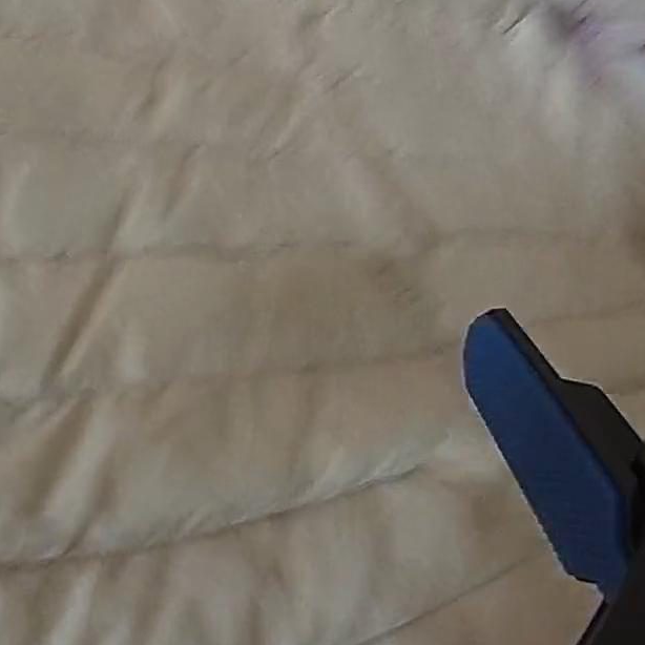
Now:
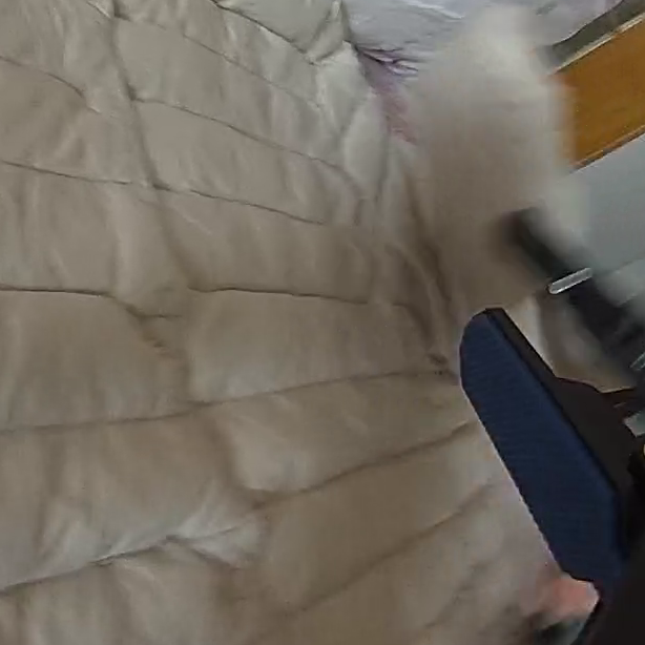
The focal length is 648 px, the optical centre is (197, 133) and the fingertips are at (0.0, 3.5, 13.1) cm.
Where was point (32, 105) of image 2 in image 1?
[254, 99]
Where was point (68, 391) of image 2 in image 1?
[322, 334]
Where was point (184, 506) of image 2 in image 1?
[438, 433]
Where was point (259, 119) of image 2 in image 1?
[464, 86]
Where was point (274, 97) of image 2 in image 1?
[474, 65]
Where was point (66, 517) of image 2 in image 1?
[326, 446]
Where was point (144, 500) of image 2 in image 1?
[400, 428]
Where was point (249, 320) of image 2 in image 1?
[486, 261]
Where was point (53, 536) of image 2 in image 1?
[312, 465]
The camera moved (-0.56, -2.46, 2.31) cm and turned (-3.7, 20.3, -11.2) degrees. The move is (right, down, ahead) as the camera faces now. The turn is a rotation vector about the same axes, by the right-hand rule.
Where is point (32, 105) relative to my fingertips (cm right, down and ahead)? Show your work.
Same point in image 1: (254, 99)
Lens distortion: small
Without the rotation = (254, 99) rotated by (3.7, -20.3, 11.2) degrees = (31, 44)
Parallax in y = 44 - 105 = -61 px
Pixels from centre = 44 - 133 = -89 px
Depth = (focal length * move down - pixels from centre * move ahead) / parallax = (648 * (-2.46) - (-89) * 2.31) / (-61) = (-1594.08 - (-205.59)) / (-61) = -1388.49 / (-61) = 22.8 cm
Right of the camera = (x - centre x) * depth / focal length = (32 - 197) * 22.8 / 648 = -5.8 cm
Down from the camera = (y - centre y) * depth / focal length = (105 - 133) * 22.8 / 648 = -1.0 cm
From the fingertips = (right, down, depth) - fingertips = (-5.8, -1.0, 22.8) - (0.0, 3.5, 13.1) = (-5.8, -4.5, 9.7) cm
Between the fingers? no
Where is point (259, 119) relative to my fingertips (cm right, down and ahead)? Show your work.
Same point in image 1: (464, 86)
Lens distortion: large, but it mostly cancels out here
Without the rotation = (464, 86) rotated by (3.7, -20.3, 11.2) degrees = (230, 76)
Parallax in y = 76 - 119 = -43 px
Pixels from centre = 76 - 133 = -57 px
Depth = (focal length * move down - pixels from centre * move ahead) / parallax = (648 * (-2.46) - (-57) * 2.31) / (-43) = (-1594.08 - (-131.67)) / (-43) = -1462.41 / (-43) = 34.0 cm
Right of the camera = (x - centre x) * depth / focal length = (259 - 197) * 34.0 / 648 = 3.3 cm
Down from the camera = (y - centre y) * depth / focal length = (119 - 133) * 34.0 / 648 = -0.7 cm
From the fingertips = (right, down, depth) - fingertips = (3.3, -0.7, 34.0) - (0.0, 3.5, 13.1) = (3.3, -4.2, 20.9) cm
Between the fingers? no
